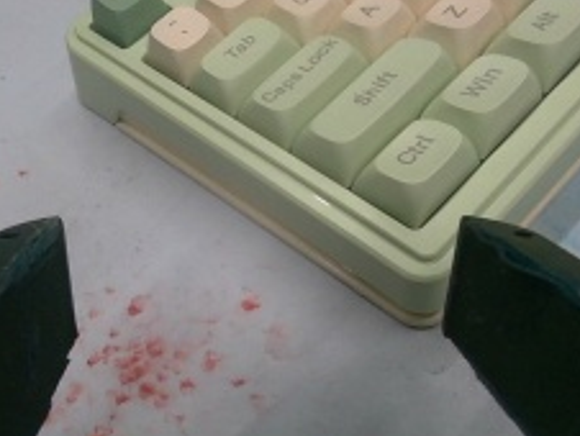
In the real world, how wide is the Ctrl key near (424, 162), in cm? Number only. 2.3
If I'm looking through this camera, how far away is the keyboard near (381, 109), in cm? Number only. 12.6
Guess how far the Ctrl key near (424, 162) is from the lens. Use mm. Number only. 117
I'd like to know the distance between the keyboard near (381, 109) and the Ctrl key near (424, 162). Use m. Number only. 0.018
